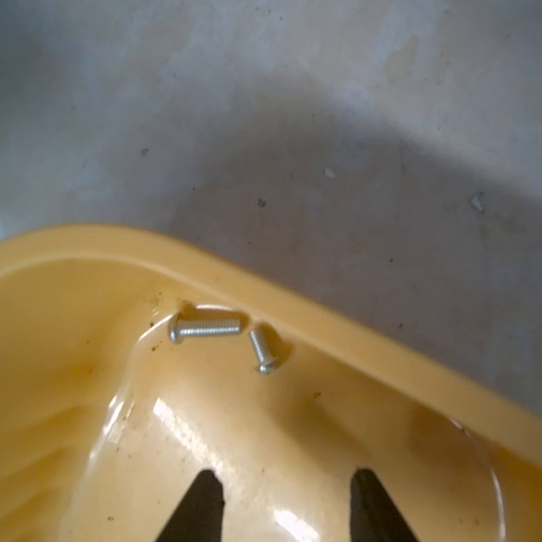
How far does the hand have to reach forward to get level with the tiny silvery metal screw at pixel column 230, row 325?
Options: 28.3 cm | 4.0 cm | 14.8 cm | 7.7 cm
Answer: 4.0 cm
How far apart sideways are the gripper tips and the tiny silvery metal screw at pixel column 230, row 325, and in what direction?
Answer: 1.6 cm left
